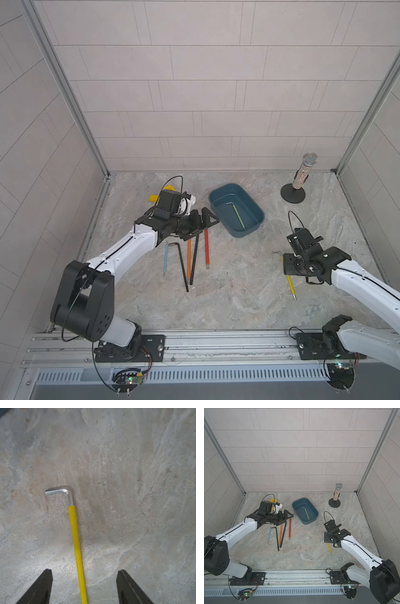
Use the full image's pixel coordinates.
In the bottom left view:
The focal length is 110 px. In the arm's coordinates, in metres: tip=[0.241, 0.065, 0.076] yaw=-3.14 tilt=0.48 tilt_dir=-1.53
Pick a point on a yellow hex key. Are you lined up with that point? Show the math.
Yellow hex key: pixel (76, 534)
Going straight down, the gripper lands at: (86, 547)
Error right in the picture: about -0.015 m
Error up in the picture: about 0.018 m
Picture right, in the arm's axes = (cos(yaw), sin(yaw)) = (cos(-3.14), sin(-3.14)) = (-1.000, -0.002)
Picture up, in the arm's axes = (-sin(yaw), cos(yaw)) = (0.002, -1.000)
Move = error right * picture right + error up * picture up = -0.015 * (-1.000, -0.002) + 0.018 * (0.002, -1.000) = (0.015, -0.018) m
Target = tip + move = (0.241, 0.065) + (0.015, -0.018) = (0.256, 0.047) m
Length of the move = sqrt(0.015^2 + (-0.018)^2) = 0.023 m
Lined up (within 0.02 m)? 0.023 >= 0.02, so no
